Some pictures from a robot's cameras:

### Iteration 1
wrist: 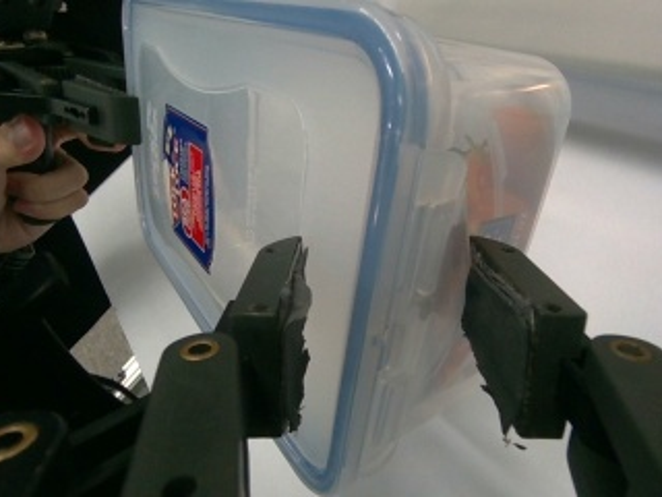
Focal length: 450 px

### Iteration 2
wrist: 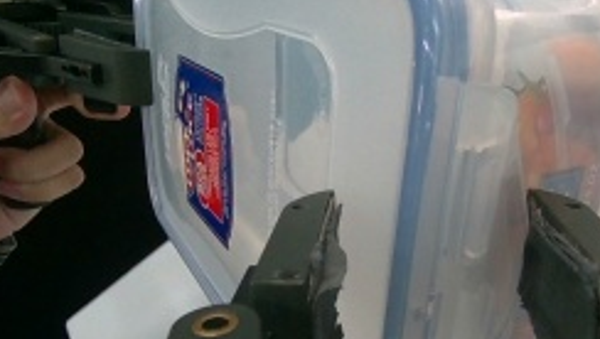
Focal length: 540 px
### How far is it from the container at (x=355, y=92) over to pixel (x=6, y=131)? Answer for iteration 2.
22.9 cm.

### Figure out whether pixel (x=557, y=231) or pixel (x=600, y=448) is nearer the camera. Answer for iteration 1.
Pixel (x=600, y=448).

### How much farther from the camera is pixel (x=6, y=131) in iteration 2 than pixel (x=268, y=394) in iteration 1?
20.3 cm.

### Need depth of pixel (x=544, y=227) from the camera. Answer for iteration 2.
8.5 cm.

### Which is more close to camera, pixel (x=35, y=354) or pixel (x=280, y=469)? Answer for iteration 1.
Pixel (x=280, y=469).

